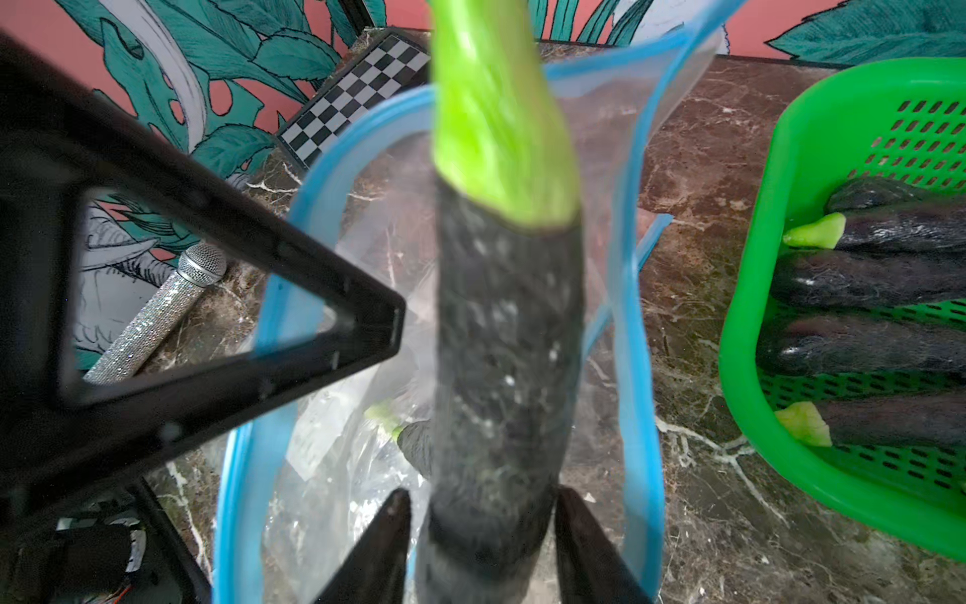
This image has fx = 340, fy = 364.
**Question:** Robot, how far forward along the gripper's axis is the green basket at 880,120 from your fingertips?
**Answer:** around 7.7 in

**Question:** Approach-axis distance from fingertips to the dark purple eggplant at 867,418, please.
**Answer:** around 3.8 in

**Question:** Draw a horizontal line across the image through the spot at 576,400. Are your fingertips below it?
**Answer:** yes

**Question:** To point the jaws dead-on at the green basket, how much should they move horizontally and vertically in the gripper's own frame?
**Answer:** right 10.6 in and up 3.7 in

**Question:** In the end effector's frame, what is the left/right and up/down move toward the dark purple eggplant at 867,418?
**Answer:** right 9.2 in and down 2.3 in

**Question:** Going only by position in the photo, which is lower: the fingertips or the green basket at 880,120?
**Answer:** the fingertips

